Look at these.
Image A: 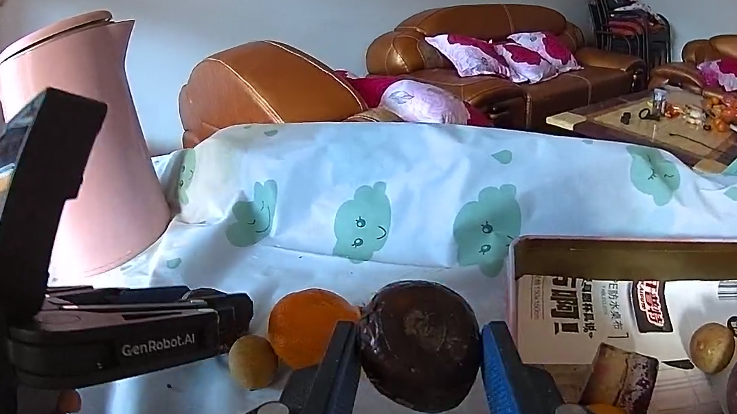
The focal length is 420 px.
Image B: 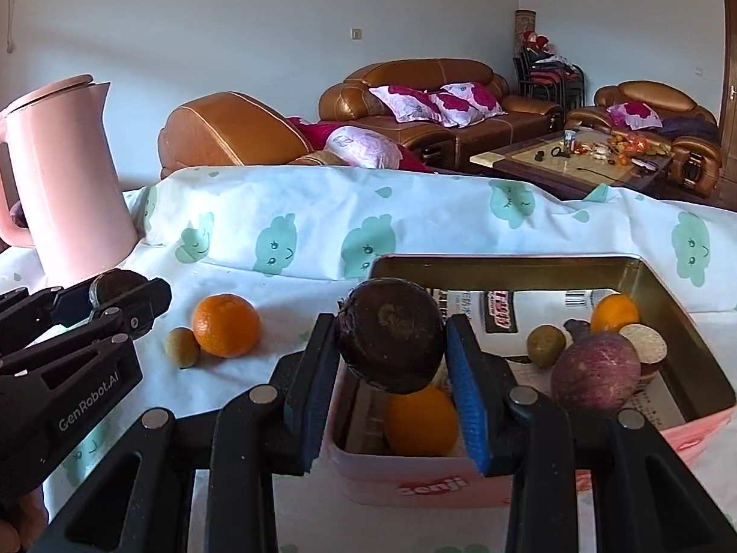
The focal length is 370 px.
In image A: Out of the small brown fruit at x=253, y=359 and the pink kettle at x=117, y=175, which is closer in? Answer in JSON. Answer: {"result": "small brown fruit"}
